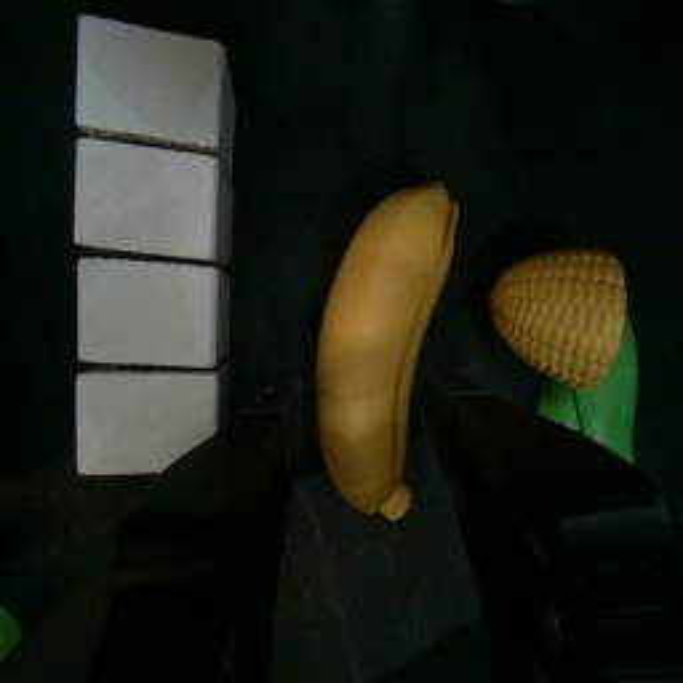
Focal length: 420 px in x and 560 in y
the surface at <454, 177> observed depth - 6 inches
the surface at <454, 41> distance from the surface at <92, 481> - 7 inches
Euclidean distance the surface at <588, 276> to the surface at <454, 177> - 2 inches
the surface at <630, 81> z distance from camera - 7 inches
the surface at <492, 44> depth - 6 inches
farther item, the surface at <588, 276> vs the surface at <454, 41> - the surface at <454, 41>
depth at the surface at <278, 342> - 6 inches
